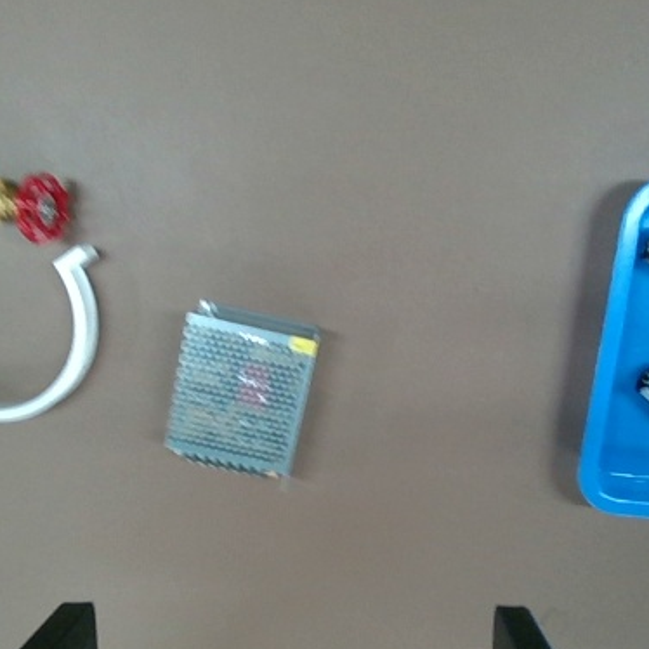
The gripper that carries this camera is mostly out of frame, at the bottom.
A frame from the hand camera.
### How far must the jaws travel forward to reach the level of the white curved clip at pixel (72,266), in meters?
0.361 m

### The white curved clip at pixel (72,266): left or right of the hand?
left

